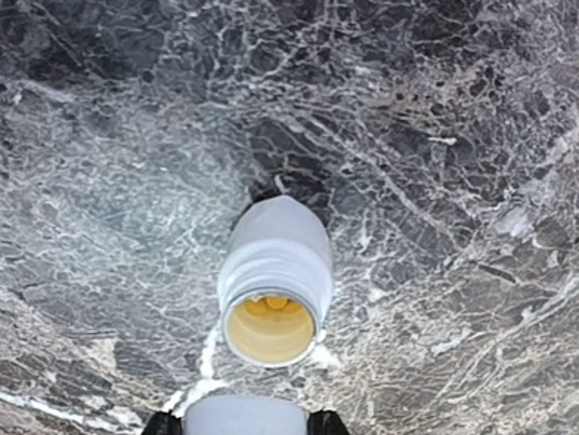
**How far is the spot at pixel column 9, row 86 from where the picture was taken? Tell me briefly.**
13.3 centimeters.

**How far is the spot at pixel column 256, row 150 from where the picture was taken? Tell me briefly.**
14.4 centimeters.

**How far is the spot at pixel column 337, row 179 from where the picture was taken? Tell me briefly.**
14.9 centimeters.

**How far is the spot at pixel column 55, row 221 from where the picture was taken? Tell me briefly.**
15.2 centimeters.

**How far is the spot at pixel column 350, row 194 from where the picture was taken? Tell me briefly.**
15.1 centimeters.

**How far is the spot at pixel column 495, row 357 from where the picture was taken? Tell me briefly.**
18.1 centimeters.

**Distance between the spot at pixel column 9, row 86 and the spot at pixel column 336, row 28 please
Tell me briefly.**
9.8 centimeters or so.

**Let me know the depth of the spot at pixel column 336, row 28. Tell me briefly.**
13.1 centimeters.

